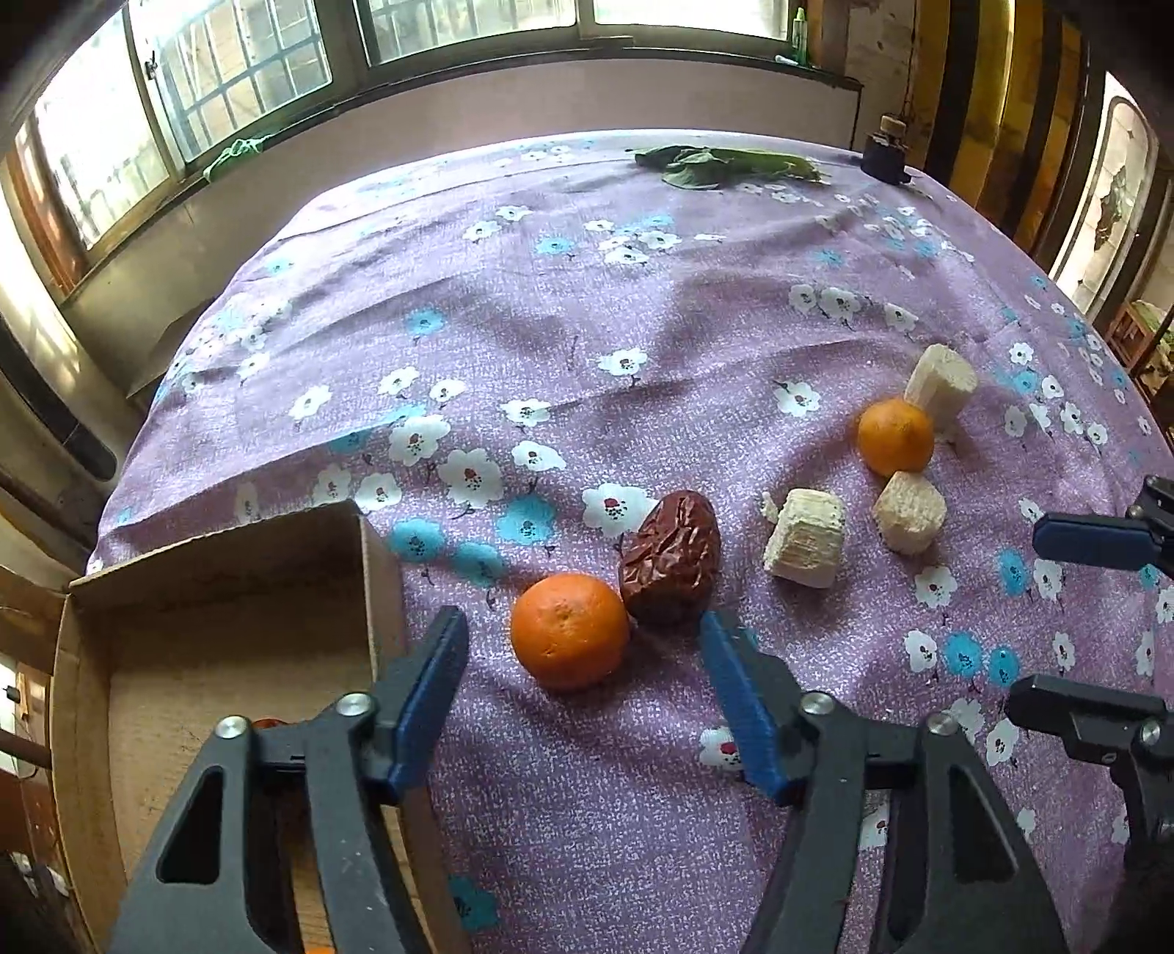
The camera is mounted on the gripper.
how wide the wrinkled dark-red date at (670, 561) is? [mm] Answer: That'd be about 30 mm.
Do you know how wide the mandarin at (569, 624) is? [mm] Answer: Approximately 33 mm.
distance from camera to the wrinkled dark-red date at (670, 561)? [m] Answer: Looks like 0.124 m.
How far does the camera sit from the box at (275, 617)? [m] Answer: About 0.140 m.
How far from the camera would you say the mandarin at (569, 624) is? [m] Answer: The camera is 0.117 m from the mandarin at (569, 624).
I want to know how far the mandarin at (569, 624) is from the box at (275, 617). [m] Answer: It's about 0.119 m.
